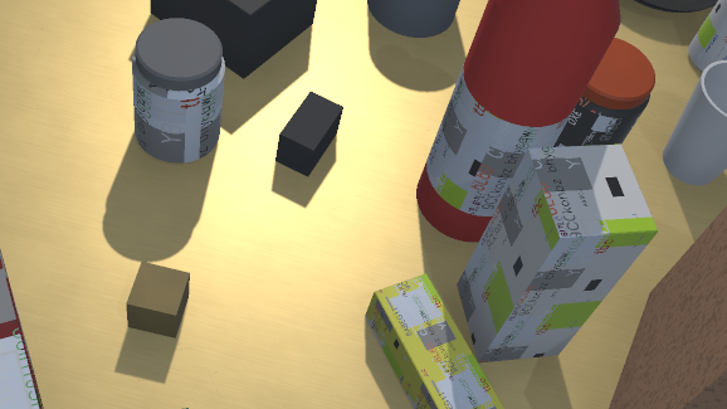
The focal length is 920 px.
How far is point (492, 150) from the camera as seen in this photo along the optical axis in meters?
0.687

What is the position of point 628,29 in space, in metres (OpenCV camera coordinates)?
(0.278, -0.184, 0.978)

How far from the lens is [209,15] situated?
0.815 m

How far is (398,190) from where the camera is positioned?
803 millimetres

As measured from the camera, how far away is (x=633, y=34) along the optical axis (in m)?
0.975

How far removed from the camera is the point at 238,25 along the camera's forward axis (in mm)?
798

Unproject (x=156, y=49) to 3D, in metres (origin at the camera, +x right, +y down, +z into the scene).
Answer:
(-0.159, -0.119, 0.704)

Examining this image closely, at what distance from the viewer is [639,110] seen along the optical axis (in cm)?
79.0

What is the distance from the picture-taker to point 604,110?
30.68 inches

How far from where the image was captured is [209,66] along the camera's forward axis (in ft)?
2.308

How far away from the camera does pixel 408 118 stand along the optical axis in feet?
2.797
